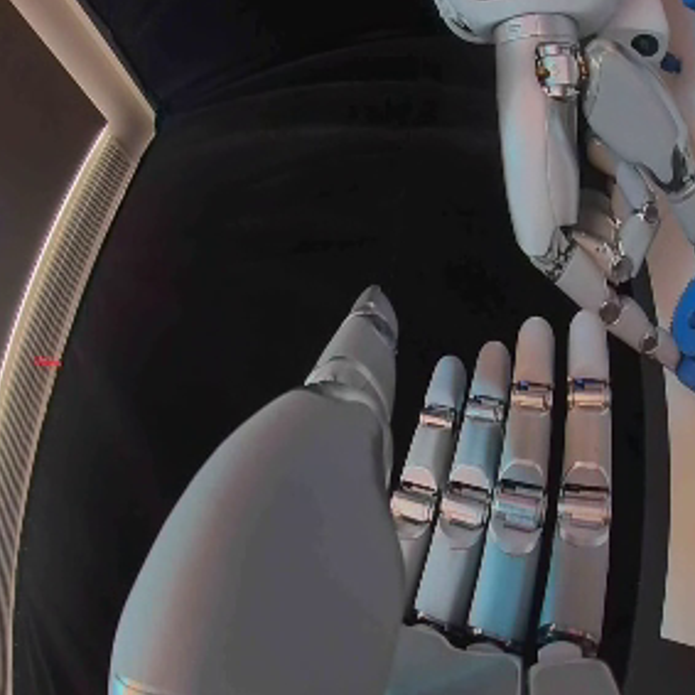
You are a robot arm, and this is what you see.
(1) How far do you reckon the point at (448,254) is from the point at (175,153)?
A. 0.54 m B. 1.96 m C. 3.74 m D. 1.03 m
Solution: D
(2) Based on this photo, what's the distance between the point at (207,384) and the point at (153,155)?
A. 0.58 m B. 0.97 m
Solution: B
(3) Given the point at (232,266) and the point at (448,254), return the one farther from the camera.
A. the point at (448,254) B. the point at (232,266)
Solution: B
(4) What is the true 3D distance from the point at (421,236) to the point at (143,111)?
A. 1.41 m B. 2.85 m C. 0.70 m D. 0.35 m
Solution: A
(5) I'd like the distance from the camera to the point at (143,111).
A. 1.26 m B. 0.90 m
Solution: A
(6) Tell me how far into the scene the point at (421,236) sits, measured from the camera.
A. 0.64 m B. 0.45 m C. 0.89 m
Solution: A
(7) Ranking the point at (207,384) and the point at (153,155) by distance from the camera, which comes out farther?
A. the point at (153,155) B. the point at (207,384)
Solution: A
